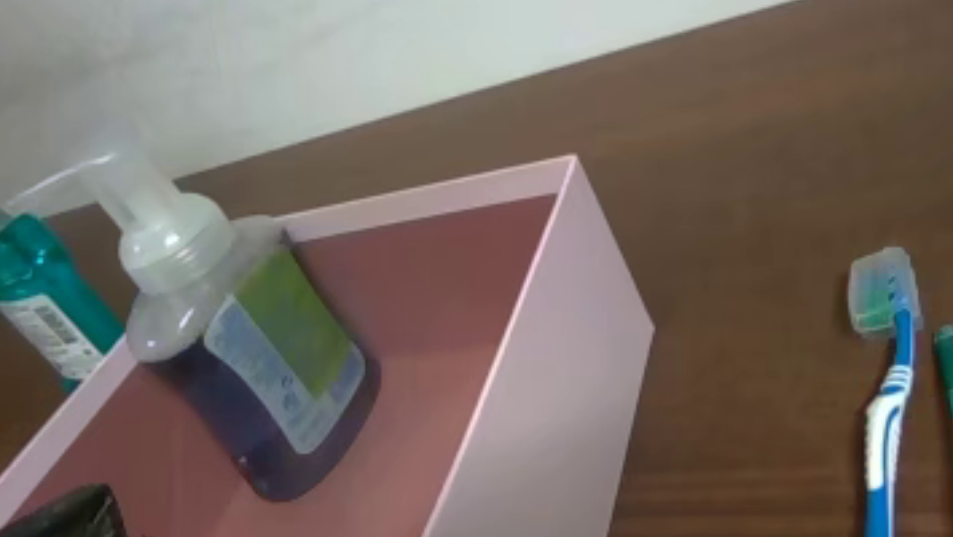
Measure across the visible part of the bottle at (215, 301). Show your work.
Physical span ≈ 15.9 cm
Opposite edges: (115, 154), (329, 469)
Apparent span = √((329 - 115)² + (469 - 154)²) = 381 px
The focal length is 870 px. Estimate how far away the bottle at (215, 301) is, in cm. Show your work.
Depth = focal length × physical span / apparent span = 870 × 15.9 / 381 = 36.3 cm
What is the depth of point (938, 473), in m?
0.27
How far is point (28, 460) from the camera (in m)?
0.31
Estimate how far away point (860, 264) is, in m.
0.34
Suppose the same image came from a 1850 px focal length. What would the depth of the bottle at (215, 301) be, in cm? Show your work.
Depth = focal length × physical span / apparent span = 1850 × 15.9 / 381 = 77.2 cm
